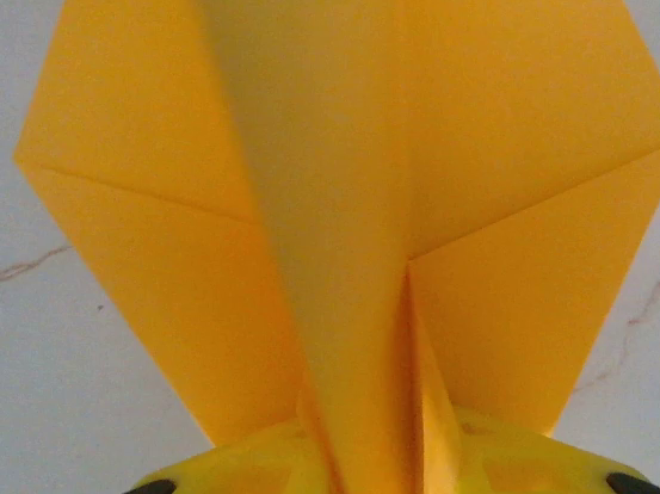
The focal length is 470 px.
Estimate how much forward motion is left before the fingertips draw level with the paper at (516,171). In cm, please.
2.4 cm
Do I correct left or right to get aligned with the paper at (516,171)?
right
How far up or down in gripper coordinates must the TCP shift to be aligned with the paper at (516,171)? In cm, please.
4.6 cm up
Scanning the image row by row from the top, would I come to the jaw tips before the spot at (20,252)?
no
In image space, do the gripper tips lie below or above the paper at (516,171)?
below
